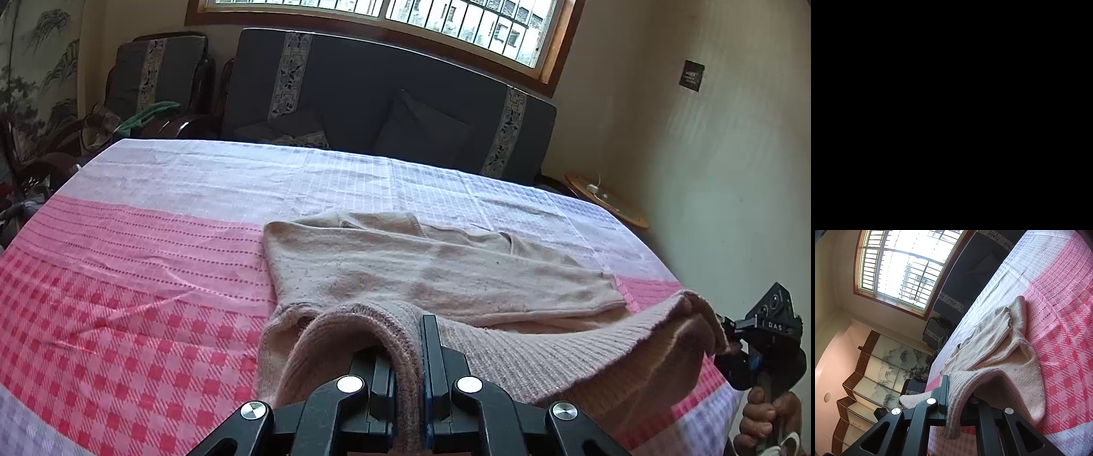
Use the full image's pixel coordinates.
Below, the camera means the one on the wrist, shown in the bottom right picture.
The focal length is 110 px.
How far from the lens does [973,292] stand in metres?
1.229

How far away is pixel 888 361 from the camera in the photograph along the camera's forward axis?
202.6 centimetres

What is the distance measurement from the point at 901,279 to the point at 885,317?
856mm

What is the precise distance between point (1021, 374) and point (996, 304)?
0.900 feet

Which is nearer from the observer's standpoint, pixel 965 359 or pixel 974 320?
pixel 965 359

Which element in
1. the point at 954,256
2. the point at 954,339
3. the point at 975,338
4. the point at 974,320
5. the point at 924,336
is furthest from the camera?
the point at 924,336

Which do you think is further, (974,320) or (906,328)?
(906,328)

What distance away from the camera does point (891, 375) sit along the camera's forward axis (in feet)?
6.443

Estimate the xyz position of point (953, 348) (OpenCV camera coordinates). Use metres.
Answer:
(-0.003, 0.030, 0.620)

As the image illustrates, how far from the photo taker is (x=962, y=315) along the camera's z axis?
1521mm

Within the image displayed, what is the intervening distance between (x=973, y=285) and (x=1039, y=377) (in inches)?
49.68

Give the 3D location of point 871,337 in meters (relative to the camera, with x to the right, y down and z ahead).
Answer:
(-1.798, -0.144, 2.014)

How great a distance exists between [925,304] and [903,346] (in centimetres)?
98.8

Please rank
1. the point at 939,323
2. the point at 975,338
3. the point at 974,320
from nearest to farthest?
the point at 975,338
the point at 974,320
the point at 939,323

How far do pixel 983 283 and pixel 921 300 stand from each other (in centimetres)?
128.0

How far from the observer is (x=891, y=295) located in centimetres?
188.0

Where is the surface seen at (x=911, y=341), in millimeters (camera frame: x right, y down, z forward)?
(-917, -38, 2349)

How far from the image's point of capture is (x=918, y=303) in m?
2.001

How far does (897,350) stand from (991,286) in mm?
2221

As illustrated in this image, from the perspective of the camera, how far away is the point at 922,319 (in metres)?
1.966

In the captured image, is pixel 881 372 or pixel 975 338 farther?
pixel 881 372

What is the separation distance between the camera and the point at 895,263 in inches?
55.12

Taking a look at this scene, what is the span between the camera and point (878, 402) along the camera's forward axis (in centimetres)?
147.8
